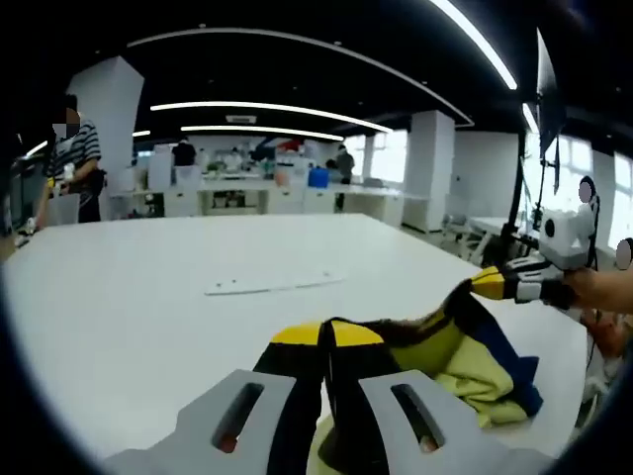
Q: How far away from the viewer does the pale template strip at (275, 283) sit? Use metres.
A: Approx. 0.39 m
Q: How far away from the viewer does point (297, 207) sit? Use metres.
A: Approx. 2.32 m
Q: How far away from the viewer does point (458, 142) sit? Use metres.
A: Approx. 3.60 m
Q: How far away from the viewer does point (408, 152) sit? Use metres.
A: Approx. 3.83 m
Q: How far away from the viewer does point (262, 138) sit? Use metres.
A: Approx. 5.16 m
